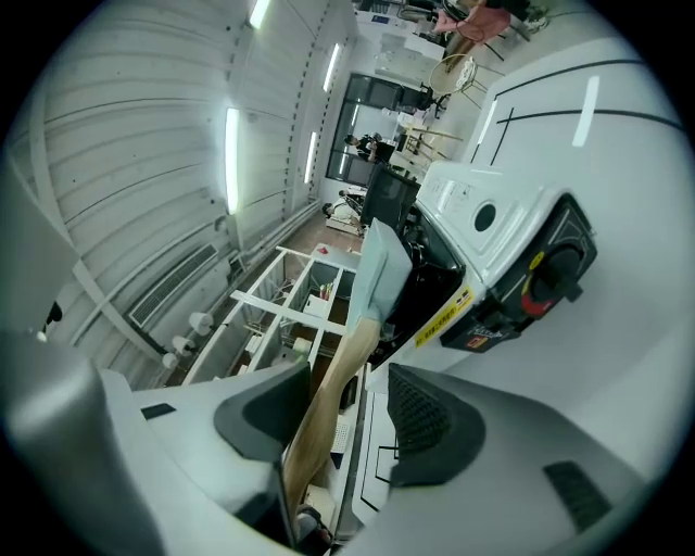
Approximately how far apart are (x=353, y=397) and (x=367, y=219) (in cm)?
142.7

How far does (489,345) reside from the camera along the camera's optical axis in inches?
4.33

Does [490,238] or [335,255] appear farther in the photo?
[335,255]

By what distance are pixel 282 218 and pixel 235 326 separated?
3.290m

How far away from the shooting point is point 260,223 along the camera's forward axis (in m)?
2.996

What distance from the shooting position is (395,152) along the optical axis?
1.892 m

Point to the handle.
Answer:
(326,408)

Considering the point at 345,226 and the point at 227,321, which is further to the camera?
the point at 345,226

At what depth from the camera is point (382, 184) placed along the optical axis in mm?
1150

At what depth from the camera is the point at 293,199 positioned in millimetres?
3655

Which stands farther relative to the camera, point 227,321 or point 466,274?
point 227,321

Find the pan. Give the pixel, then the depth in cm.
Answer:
(383, 276), 15.5 cm

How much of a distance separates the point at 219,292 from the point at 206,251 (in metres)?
0.614

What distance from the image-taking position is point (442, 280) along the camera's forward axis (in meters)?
0.136

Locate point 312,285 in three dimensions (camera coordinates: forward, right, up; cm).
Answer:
(257.1, -57.5, -2.0)

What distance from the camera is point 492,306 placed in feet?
0.272

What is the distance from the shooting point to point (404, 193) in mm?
1212

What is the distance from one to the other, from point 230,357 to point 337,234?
3.714m

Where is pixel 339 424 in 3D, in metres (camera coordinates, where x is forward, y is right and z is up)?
(0.942, -0.063, -0.982)
